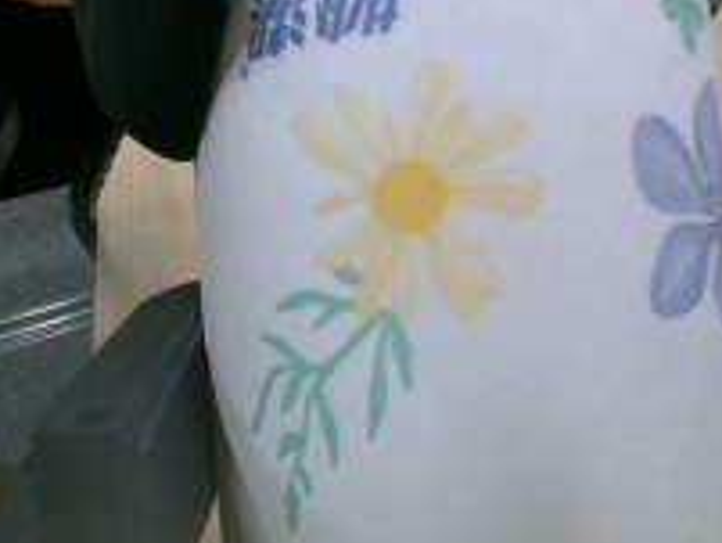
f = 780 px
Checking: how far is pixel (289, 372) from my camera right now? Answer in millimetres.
61
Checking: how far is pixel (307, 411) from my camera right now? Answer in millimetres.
60
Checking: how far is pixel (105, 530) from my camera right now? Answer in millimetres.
61
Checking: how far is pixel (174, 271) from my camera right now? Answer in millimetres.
313
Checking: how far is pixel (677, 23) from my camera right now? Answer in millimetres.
59
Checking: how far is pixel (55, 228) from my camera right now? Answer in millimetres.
1545
